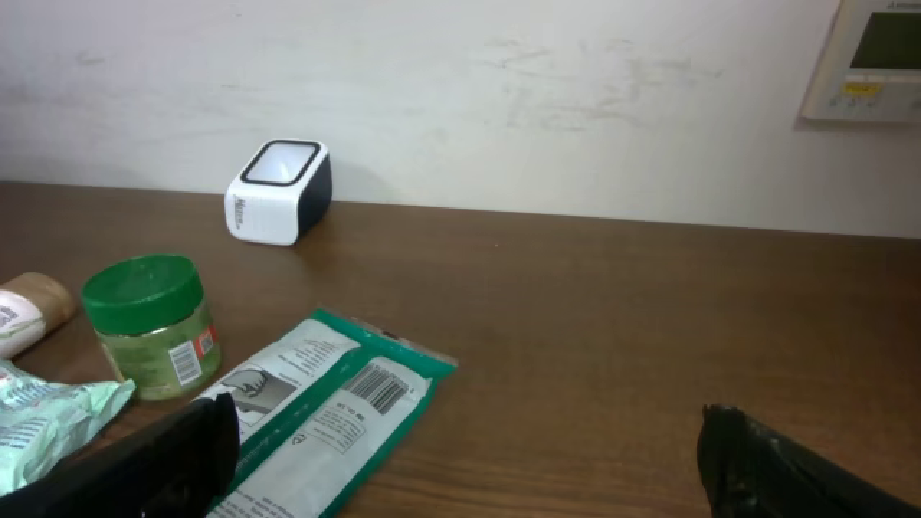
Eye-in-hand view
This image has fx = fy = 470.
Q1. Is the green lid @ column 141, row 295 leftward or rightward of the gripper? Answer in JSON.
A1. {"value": "left"}

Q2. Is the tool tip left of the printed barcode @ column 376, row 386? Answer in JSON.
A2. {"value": false}

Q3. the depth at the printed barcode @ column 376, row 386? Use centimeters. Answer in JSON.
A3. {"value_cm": 32.2}

